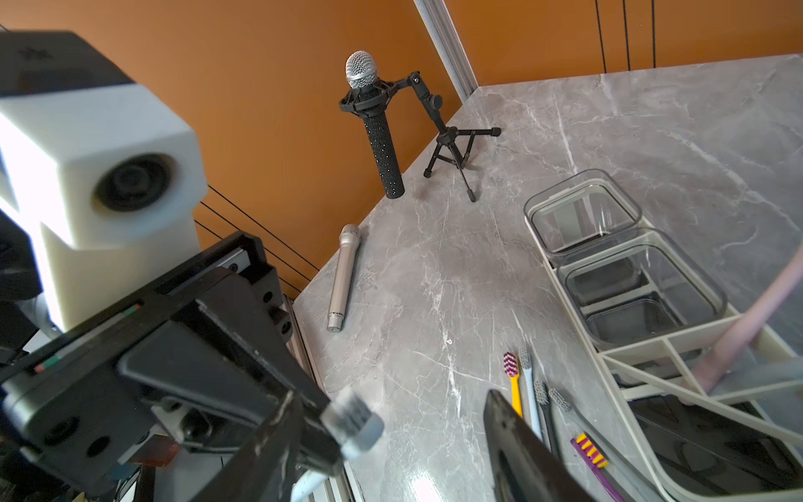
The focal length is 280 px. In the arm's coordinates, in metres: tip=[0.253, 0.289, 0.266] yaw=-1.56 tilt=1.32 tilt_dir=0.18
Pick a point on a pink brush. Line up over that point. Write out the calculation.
Pink brush: at (720, 359)
Spot straight below the gripper: (563, 500)
Error right in the image ~ 0.122 m
Error up in the image ~ 0.040 m
Image right, in the arm's axes = (cos(yaw), sin(yaw)) = (cos(-1.56), sin(-1.56)) = (0.011, -1.000)
Image up, in the arm's axes = (-sin(yaw), cos(yaw)) = (1.000, 0.011)
Move = error right * image right + error up * image up = 0.122 * (0.011, -1.000) + 0.040 * (1.000, 0.011) = (0.041, -0.122) m
Goal = tip + move = (0.253, 0.289) + (0.041, -0.122) = (0.294, 0.167) m
Length of the move = sqrt(0.041**2 + (-0.122)**2) = 0.129 m
Lined up to begin with (within 0.02 m)? 0.129 >= 0.02, so no
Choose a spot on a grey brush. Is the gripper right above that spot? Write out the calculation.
Grey brush: at (625, 469)
Spot straight below the gripper: (563, 500)
Error right in the image ~ 0.054 m
Error up in the image ~ 0.013 m
Image right, in the arm's axes = (cos(yaw), sin(yaw)) = (cos(-1.56), sin(-1.56)) = (0.011, -1.000)
Image up, in the arm's axes = (-sin(yaw), cos(yaw)) = (1.000, 0.011)
Move = error right * image right + error up * image up = 0.054 * (0.011, -1.000) + 0.013 * (1.000, 0.011) = (0.014, -0.054) m
Goal = tip + move = (0.253, 0.289) + (0.014, -0.054) = (0.267, 0.235) m
Length of the move = sqrt(0.014**2 + (-0.054)**2) = 0.056 m
Lined up (within 0.02 m)? 0.056 >= 0.02, so no
